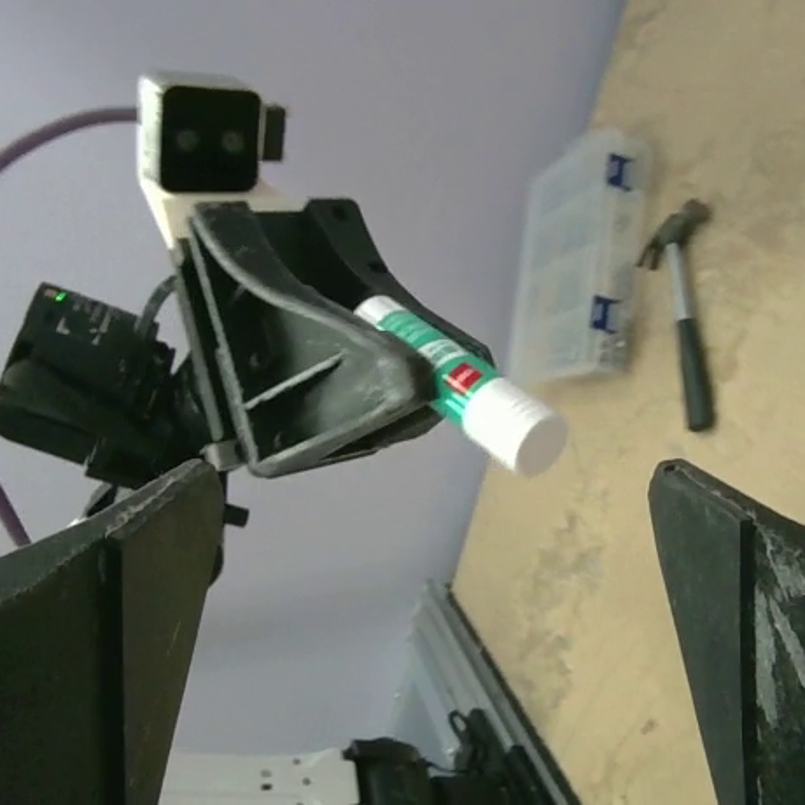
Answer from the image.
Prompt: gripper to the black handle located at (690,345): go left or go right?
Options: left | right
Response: right

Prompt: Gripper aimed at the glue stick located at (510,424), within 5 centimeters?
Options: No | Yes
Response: Yes

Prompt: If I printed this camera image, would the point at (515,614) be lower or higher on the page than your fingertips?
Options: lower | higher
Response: lower

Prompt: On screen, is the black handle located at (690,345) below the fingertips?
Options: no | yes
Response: no

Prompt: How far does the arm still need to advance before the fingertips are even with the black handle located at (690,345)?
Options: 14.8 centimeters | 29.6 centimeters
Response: 29.6 centimeters

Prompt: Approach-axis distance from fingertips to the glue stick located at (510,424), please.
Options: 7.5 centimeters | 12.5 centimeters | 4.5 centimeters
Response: 4.5 centimeters

